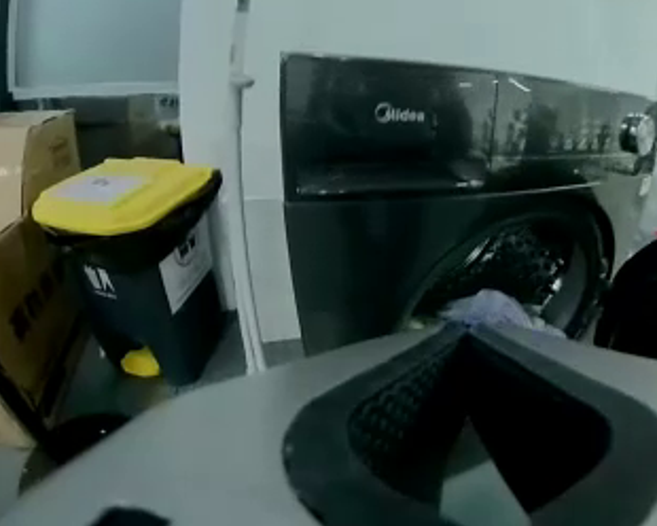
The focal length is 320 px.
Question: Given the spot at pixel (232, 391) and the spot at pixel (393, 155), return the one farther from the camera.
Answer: That would be the spot at pixel (393, 155).

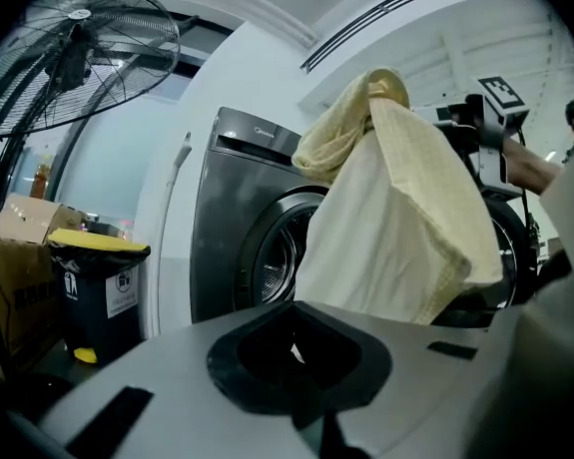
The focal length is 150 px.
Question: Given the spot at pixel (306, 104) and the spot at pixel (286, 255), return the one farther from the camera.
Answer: That would be the spot at pixel (306, 104).

